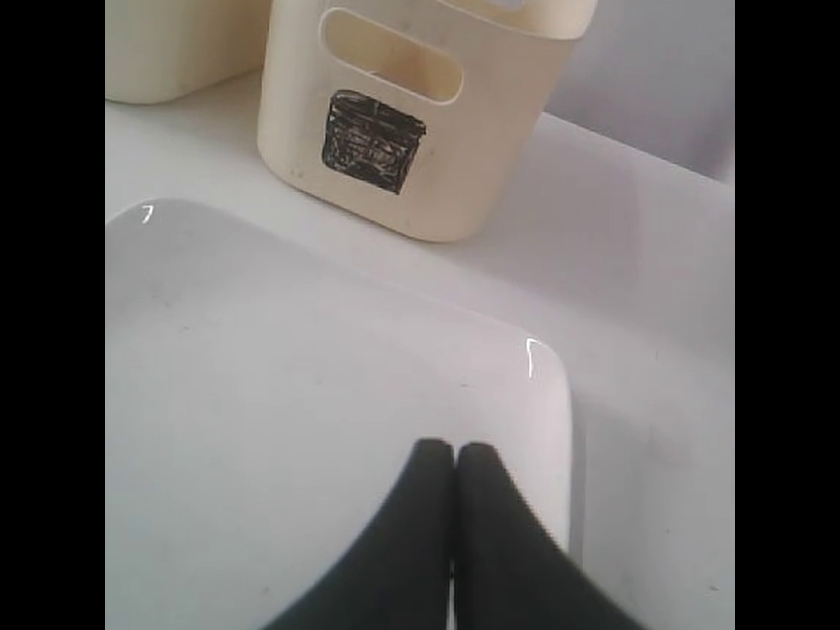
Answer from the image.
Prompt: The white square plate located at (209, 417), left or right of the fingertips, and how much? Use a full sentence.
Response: With respect to the gripper tips, the lateral displacement of the white square plate located at (209, 417) is 104 mm left.

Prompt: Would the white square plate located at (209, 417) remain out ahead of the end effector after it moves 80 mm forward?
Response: Yep.

